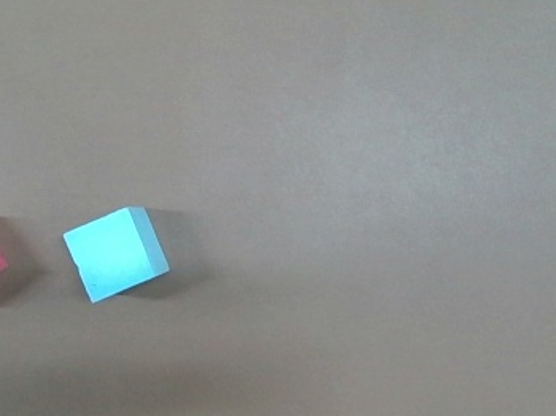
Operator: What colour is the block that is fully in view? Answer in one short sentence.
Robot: The block is light blue.
Operator: What's the range from the camera to the light blue block located at (x=115, y=251)?
Robot: 0.494 metres
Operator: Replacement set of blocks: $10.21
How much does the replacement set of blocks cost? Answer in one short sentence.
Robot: The replacement set costs $10.21.
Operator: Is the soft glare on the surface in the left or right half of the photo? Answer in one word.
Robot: Right
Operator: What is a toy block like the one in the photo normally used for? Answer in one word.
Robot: Building
Operator: How wide must the gripper open to fit around the light blue block located at (x=115, y=251)?
Robot: 0.071 metres
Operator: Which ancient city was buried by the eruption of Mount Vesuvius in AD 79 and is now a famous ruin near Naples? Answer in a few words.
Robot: The Roman city of Pompeii
